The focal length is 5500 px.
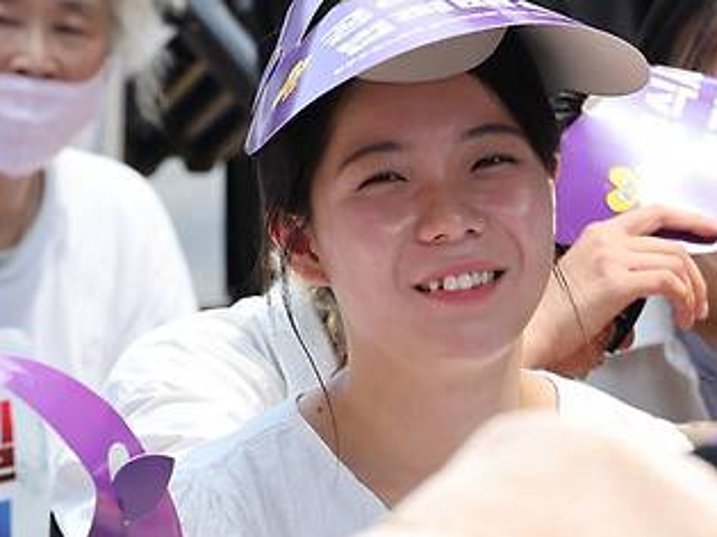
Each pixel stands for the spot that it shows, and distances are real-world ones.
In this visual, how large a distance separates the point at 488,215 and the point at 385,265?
11 centimetres

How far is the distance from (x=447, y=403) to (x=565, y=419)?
97.2 inches

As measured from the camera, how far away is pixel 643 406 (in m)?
6.42

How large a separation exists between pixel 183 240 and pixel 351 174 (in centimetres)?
991

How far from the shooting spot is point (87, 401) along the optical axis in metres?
4.77

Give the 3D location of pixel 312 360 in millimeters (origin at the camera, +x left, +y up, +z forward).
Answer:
(49, -100, 5945)

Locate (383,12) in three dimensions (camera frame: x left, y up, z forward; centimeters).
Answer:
(-2, 23, 489)

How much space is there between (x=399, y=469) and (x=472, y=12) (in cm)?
57

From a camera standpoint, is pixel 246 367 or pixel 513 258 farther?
pixel 246 367

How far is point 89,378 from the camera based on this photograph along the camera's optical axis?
8.45 metres

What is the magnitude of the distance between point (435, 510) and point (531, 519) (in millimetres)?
64

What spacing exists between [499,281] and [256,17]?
13.4 feet

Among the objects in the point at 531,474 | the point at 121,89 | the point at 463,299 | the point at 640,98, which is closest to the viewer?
the point at 531,474

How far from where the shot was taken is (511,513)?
2660 millimetres

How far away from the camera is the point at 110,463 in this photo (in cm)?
470

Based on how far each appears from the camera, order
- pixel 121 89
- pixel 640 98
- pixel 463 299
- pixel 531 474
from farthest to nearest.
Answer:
pixel 121 89
pixel 640 98
pixel 463 299
pixel 531 474

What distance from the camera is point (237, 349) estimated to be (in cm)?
626

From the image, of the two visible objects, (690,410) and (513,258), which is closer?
(513,258)

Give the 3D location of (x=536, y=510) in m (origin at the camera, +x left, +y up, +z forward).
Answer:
(-0.09, -0.12, 2.65)

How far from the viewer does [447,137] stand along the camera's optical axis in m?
5.13

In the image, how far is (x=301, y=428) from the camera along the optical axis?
5229mm

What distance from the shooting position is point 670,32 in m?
6.77
